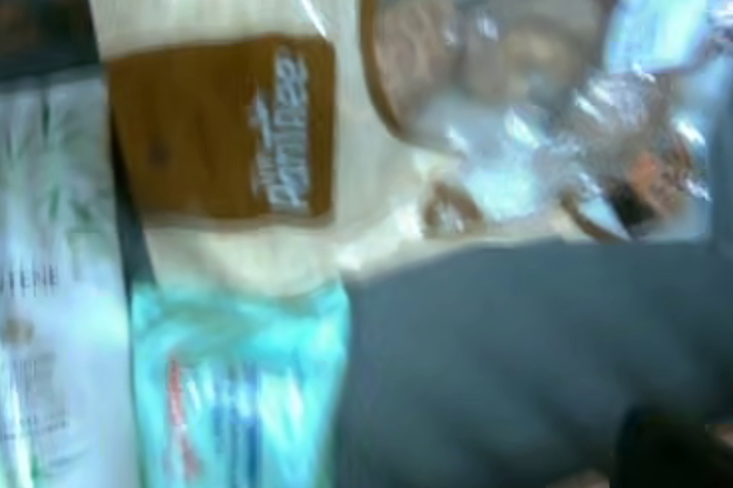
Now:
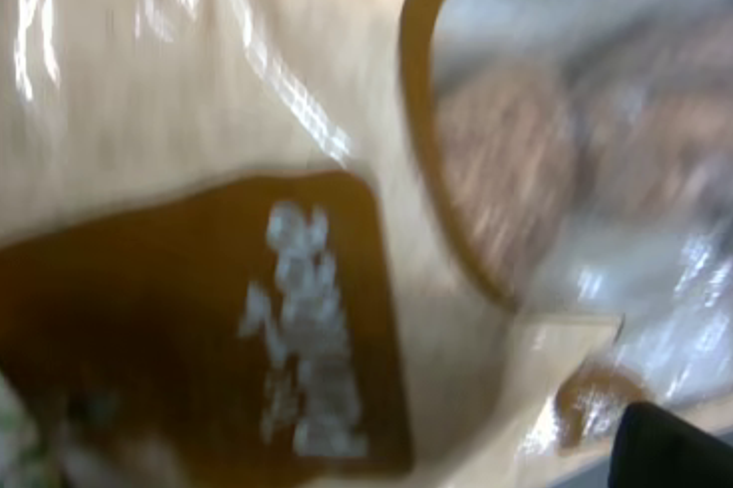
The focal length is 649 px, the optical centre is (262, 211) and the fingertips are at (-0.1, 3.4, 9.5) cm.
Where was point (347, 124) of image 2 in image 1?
[328, 14]
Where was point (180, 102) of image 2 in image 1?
out of view
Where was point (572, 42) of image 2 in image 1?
out of view
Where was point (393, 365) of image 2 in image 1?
[329, 161]
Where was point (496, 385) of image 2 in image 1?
[388, 184]
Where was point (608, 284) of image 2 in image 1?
[461, 134]
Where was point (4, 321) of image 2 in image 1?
[127, 99]
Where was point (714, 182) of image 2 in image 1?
[538, 86]
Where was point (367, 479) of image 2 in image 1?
[305, 229]
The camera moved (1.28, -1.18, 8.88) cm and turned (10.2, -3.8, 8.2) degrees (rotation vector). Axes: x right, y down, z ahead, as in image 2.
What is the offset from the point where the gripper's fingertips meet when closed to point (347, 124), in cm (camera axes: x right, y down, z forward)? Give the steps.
Same point in image 1: (328, 14)
Lens distortion: small
With the camera's turn undone = (328, 14) rotated by (-10.2, 3.8, -8.2) degrees = (349, 124)
Disparity in x = 349 - 347 = 2 px, too small to triangulate
Depth: about 10.0 cm
Right of the camera = (x - centre x) * depth / focal length = (347 - 262) * 10.0 / 649 = 1.3 cm
Down from the camera = (y - centre y) * depth / focal length = (124 - 211) * 10.0 / 649 = -1.3 cm
From the fingertips = (right, down, depth) - fingertips = (1.3, -1.3, 10.0) - (-0.1, 3.4, 9.5) = (1.4, -4.7, 0.5) cm
Is that point where the fingertips would close? no
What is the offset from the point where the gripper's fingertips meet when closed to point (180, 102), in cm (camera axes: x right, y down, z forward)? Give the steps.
Same point in image 1: out of view, so can't triangulate
Depth: about 9.3 cm
Right of the camera = (x - centre x) * depth / focal length = (180 - 262) * 9.3 / 649 = -1.2 cm
Down from the camera = (y - centre y) * depth / focal length = (102 - 211) * 9.3 / 649 = -1.6 cm
From the fingertips = (right, down, depth) - fingertips = (-1.2, -1.6, 9.3) - (-0.1, 3.4, 9.5) = (-1.1, -5.0, -0.2) cm
Is that point where the fingertips would close? no
